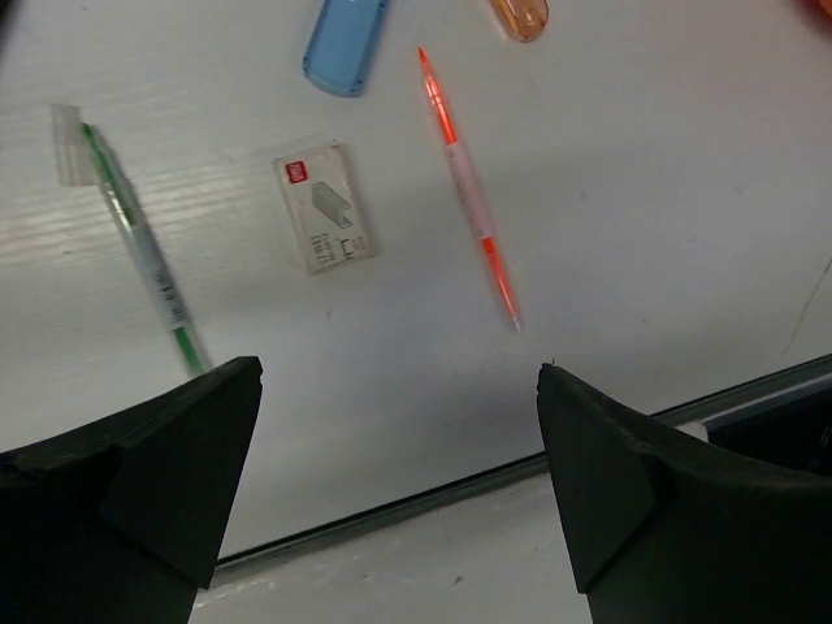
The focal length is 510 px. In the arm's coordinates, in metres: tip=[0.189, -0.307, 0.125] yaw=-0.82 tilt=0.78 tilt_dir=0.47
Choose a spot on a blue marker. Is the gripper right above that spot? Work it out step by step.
Blue marker: at (347, 29)
Where the gripper would land: (348, 321)
Offset right in the image ≈ 0.000 m
Offset up in the image ≈ 0.129 m
Image right, in the arm's axes = (cos(yaw), sin(yaw)) = (cos(-0.82), sin(-0.82)) = (0.682, -0.731)
Image up, in the arm's axes = (-sin(yaw), cos(yaw)) = (0.731, 0.682)
Move = offset right · image right + offset up · image up = 0.000 · (0.682, -0.731) + 0.129 · (0.731, 0.682) = (0.094, 0.088) m
New position = tip + move = (0.189, -0.307) + (0.094, 0.088) = (0.283, -0.219) m
Distance to move = √(0.094² + 0.088²) = 0.129 m
Lined up (within 0.02 m)? 0.129 ≥ 0.02, so no
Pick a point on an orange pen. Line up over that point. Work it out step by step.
Orange pen: at (469, 187)
Where the gripper would land: (348, 321)
Offset right in the image ≈ 0.060 m
Offset up in the image ≈ 0.066 m
Image right, in the arm's axes = (cos(yaw), sin(yaw)) = (cos(-0.82), sin(-0.82)) = (0.682, -0.731)
Image up, in the arm's axes = (-sin(yaw), cos(yaw)) = (0.731, 0.682)
Move = offset right · image right + offset up · image up = 0.060 · (0.682, -0.731) + 0.066 · (0.731, 0.682) = (0.089, 0.001) m
New position = tip + move = (0.189, -0.307) + (0.089, 0.001) = (0.278, -0.306) m
Distance to move = √(0.089² + 0.001²) = 0.089 m
Lined up before moving (within 0.02 m)? 0.089 ≥ 0.02, so no
